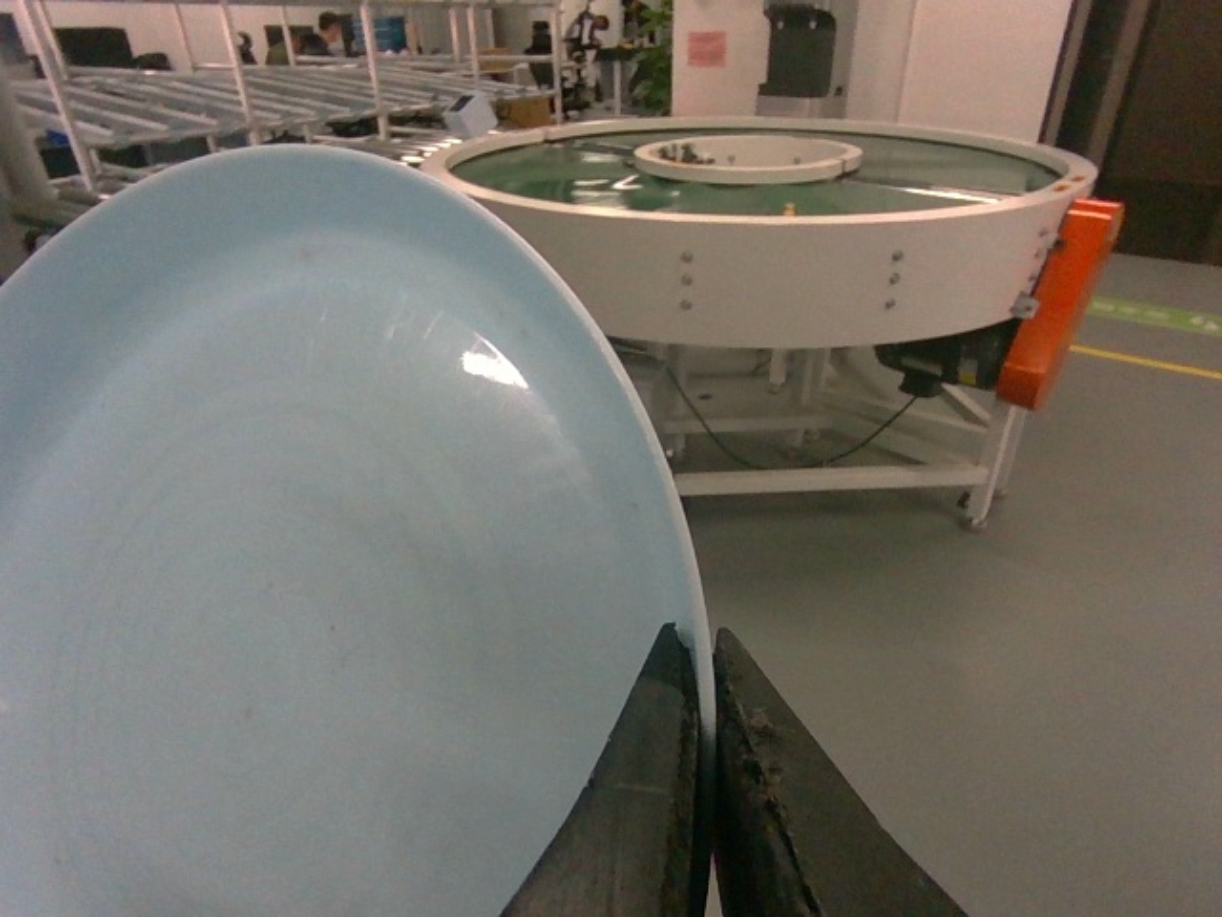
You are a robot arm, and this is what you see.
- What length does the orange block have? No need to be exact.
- 0.4 m
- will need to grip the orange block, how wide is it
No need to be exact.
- 0.1 m
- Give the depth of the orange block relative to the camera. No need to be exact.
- 1.5 m
